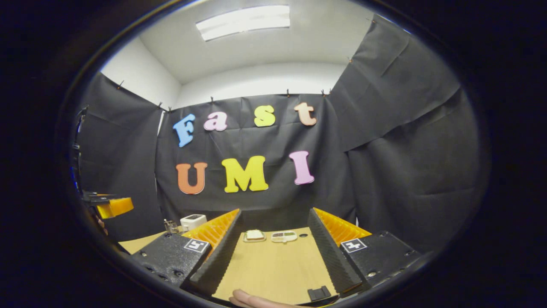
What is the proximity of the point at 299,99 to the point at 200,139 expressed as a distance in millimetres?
1080

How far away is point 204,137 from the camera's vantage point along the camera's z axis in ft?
3.76

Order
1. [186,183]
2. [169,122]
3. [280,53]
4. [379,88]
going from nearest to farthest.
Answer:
1. [379,88]
2. [186,183]
3. [169,122]
4. [280,53]

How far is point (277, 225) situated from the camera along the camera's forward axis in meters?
0.98

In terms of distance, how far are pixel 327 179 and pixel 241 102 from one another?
1184 millimetres

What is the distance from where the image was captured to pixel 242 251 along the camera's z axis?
22.28 inches

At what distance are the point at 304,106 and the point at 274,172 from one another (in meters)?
0.78

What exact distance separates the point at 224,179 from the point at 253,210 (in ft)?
1.23

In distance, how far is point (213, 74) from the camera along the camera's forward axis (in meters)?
2.14

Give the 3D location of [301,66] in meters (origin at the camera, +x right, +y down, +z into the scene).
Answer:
(0.513, -1.994, 2.104)

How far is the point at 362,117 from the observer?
816mm

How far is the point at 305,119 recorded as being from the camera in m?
1.22

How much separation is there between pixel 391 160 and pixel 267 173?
0.90 meters

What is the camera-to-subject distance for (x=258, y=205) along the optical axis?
3.361ft

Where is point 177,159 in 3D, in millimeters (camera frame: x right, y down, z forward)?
(-907, 22, 1057)

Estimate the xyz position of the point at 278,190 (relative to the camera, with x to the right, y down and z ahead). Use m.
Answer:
(0.030, 0.297, 1.060)

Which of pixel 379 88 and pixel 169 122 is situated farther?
pixel 169 122

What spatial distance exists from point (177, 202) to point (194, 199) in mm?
197

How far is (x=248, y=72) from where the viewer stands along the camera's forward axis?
2.07m

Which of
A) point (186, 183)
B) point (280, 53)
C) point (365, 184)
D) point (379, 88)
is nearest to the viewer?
point (379, 88)

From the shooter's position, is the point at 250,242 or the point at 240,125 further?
the point at 240,125

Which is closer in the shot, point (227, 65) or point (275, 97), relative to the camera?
point (275, 97)

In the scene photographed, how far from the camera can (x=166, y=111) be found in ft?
3.92
